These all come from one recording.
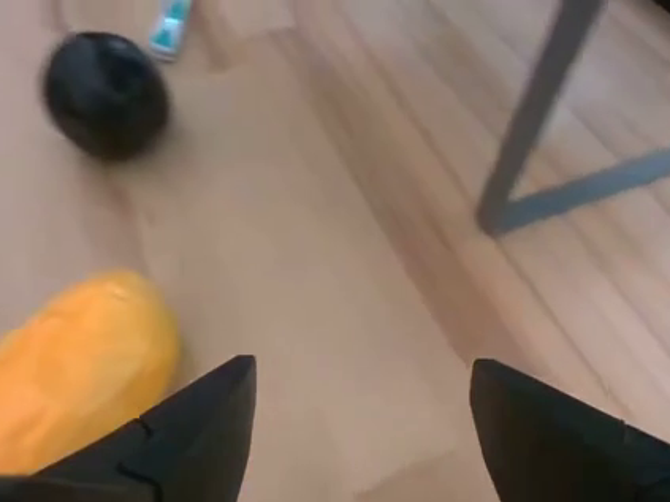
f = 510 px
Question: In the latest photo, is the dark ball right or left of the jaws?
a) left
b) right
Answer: a) left

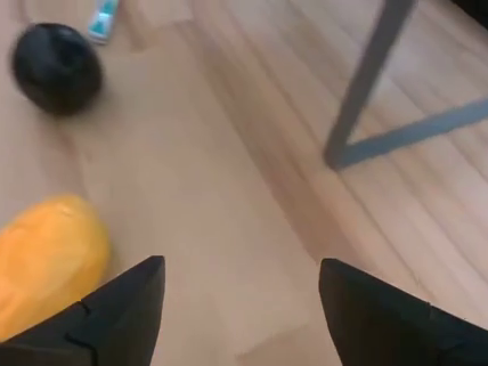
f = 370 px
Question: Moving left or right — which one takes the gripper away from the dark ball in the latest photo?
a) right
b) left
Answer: a) right

